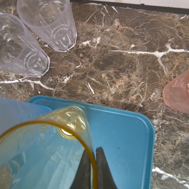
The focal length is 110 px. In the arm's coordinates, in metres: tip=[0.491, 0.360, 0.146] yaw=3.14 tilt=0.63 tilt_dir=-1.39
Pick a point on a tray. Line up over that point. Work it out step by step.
Tray: at (122, 131)
Going straight down, the gripper lands at: (100, 129)
Gap right in the picture ≈ 0.043 m
Gap up in the picture ≈ -0.002 m
Picture right, in the arm's axes = (cos(yaw), sin(yaw)) = (cos(3.14), sin(3.14)) = (-1.000, 0.002)
Picture up, in the arm's axes = (-sin(yaw), cos(yaw)) = (-0.002, -1.000)
Move = gap right × picture right + gap up × picture up = 0.043 × (-1.000, 0.002) + (-0.002) × (-0.002, -1.000) = (-0.043, 0.002) m
New position = tip + move = (0.491, 0.360) + (-0.043, 0.002) = (0.448, 0.362) m
Distance to move = √((-0.043)² + 0.002²) = 0.043 m
Already lined up (within 0.02 m)? 0.043 ≥ 0.02, so no
